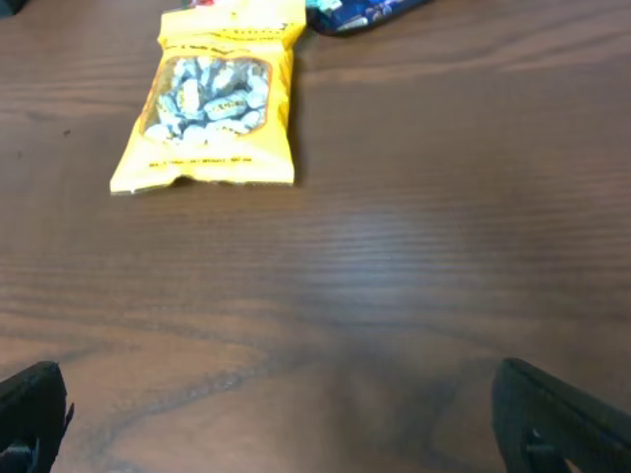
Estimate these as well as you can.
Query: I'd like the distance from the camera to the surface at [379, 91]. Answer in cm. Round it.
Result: Around 29 cm.
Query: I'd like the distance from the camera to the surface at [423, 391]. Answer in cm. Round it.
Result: Around 19 cm.
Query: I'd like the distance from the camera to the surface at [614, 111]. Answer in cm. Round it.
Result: Around 25 cm.
